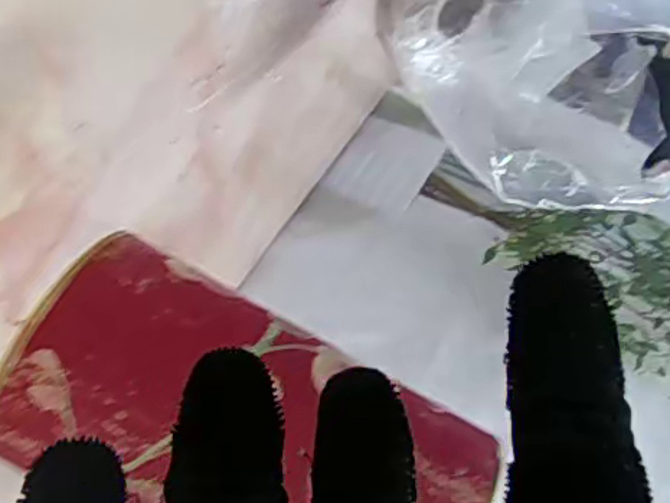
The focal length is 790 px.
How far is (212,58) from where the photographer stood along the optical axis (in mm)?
338

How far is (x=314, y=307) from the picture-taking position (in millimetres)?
741

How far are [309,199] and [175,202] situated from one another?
0.491 m

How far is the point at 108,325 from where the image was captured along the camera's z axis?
0.932 feet

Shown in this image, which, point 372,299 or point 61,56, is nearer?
point 61,56

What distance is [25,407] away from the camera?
278 mm

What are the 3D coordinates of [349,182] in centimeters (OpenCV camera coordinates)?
(1.7, -7.9, 92.0)

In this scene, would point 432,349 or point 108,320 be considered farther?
point 432,349

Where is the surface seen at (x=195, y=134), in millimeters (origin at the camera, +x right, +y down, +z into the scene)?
(-65, -54, 371)

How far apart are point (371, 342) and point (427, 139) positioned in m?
0.398

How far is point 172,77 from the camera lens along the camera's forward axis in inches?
11.85

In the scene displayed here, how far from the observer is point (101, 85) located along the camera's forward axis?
0.247 metres

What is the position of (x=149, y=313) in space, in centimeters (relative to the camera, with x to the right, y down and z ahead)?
(-6.9, 2.3, 29.1)

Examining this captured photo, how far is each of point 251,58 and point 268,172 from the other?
21.4 cm

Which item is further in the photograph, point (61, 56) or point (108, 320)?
point (108, 320)

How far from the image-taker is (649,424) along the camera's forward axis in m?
0.740

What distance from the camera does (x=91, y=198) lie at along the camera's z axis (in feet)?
0.930

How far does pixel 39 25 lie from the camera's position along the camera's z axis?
197 mm

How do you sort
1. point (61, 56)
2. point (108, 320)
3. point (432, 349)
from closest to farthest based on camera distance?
1. point (61, 56)
2. point (108, 320)
3. point (432, 349)

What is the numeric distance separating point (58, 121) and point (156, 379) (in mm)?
96

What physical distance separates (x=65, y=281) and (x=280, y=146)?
31.9 centimetres

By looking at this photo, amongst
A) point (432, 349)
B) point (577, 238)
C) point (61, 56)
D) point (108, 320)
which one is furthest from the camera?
point (577, 238)

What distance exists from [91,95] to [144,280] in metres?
0.082
